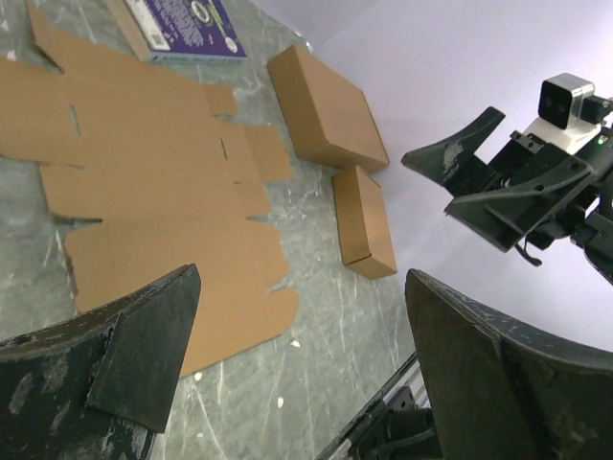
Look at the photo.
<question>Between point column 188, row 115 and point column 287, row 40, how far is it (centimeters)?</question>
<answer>around 41.9 cm</answer>
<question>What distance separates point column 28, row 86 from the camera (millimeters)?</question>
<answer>around 299 mm</answer>
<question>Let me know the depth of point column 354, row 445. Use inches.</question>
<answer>around 18.0 in</answer>
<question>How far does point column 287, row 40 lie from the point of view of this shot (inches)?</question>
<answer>around 29.8 in</answer>
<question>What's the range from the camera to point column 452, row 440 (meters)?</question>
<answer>around 0.100 m</answer>
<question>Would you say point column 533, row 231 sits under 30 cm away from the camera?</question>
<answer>no</answer>
